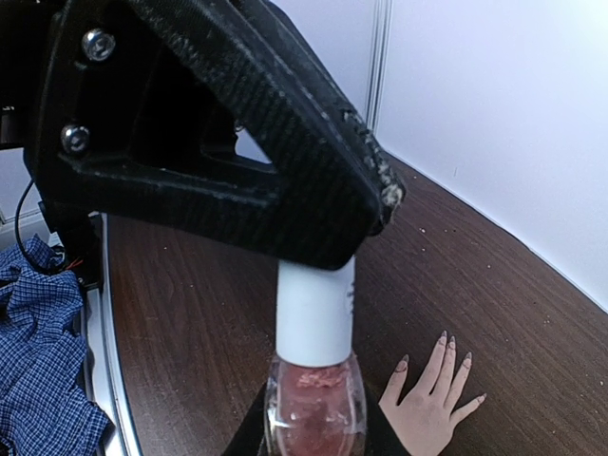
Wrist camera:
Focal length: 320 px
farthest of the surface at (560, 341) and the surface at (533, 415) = The surface at (560, 341).
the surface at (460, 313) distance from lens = 416 millimeters.
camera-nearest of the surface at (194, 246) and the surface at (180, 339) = The surface at (180, 339).
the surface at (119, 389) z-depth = 295 millimeters.
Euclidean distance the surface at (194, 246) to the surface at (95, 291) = 178 millimeters.
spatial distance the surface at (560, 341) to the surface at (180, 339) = 542 millimeters.
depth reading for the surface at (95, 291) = 405 millimeters.
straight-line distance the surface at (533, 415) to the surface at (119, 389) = 495 millimeters.
